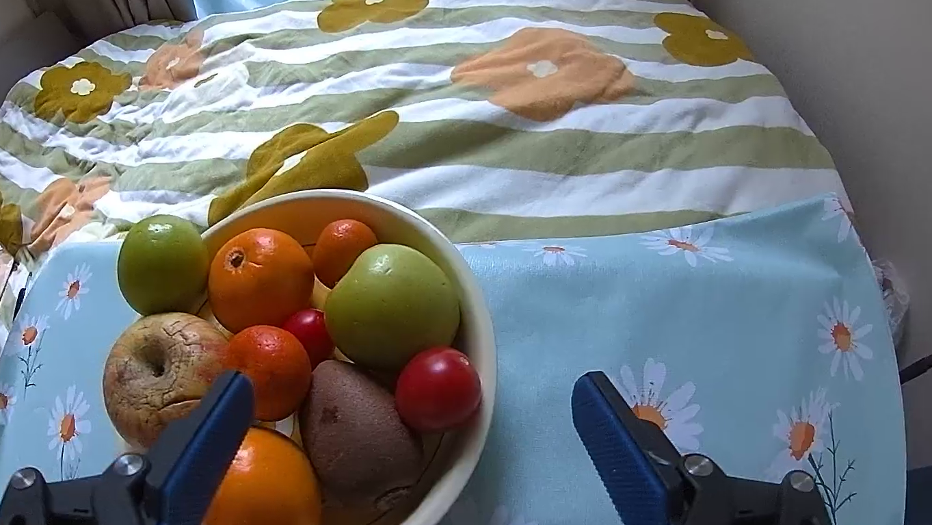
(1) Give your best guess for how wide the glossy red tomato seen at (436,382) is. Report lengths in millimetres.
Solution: 31
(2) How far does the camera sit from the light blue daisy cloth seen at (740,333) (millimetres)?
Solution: 168
